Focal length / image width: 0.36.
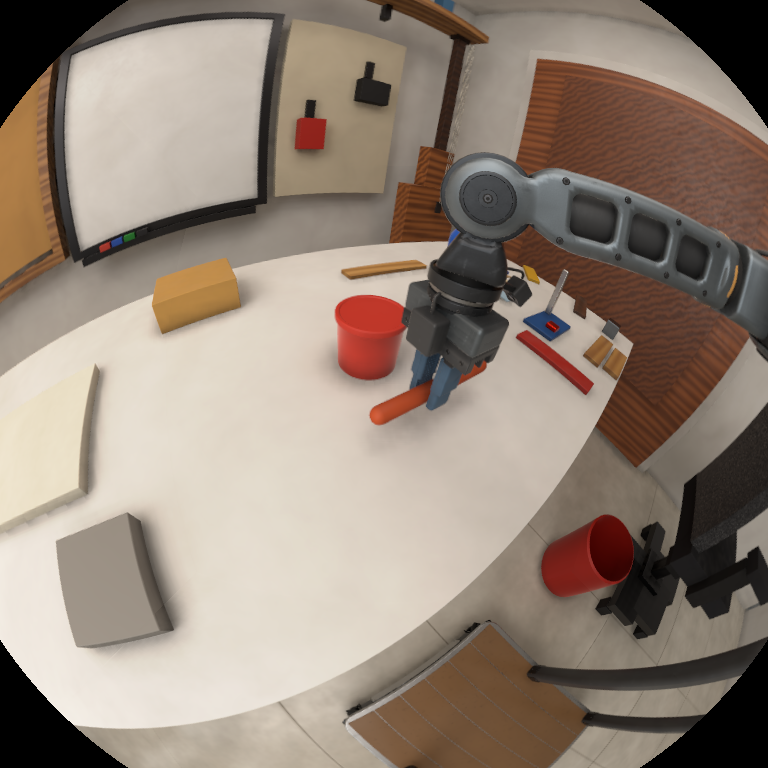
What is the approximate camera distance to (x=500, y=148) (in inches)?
51.56

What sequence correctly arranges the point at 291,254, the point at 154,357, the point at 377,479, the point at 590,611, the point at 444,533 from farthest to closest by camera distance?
the point at 291,254 → the point at 590,611 → the point at 154,357 → the point at 377,479 → the point at 444,533

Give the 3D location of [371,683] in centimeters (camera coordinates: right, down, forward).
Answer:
(-4.0, 96.4, 51.9)

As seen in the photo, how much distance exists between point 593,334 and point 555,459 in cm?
57.9

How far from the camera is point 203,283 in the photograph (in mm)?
440

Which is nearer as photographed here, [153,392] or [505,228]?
[505,228]

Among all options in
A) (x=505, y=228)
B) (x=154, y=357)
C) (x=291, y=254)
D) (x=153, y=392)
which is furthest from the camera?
(x=291, y=254)

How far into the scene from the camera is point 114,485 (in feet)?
0.709

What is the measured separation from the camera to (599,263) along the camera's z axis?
41.31 inches

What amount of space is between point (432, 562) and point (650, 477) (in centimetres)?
204.7

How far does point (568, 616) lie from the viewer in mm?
673

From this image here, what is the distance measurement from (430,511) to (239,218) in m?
1.665

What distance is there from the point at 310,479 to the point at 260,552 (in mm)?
99

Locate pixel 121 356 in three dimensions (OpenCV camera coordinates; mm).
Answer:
(-510, -53, 368)

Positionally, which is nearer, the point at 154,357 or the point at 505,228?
the point at 505,228

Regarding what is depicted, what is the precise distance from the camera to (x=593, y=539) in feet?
2.710

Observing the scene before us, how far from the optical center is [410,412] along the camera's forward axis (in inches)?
14.76

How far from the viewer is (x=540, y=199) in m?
0.140

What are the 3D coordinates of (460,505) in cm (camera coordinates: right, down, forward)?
(8.6, 13.7, 28.5)

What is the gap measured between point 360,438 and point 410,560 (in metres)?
0.156

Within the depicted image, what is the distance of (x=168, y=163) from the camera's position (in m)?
0.707

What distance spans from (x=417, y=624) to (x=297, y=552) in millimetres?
135
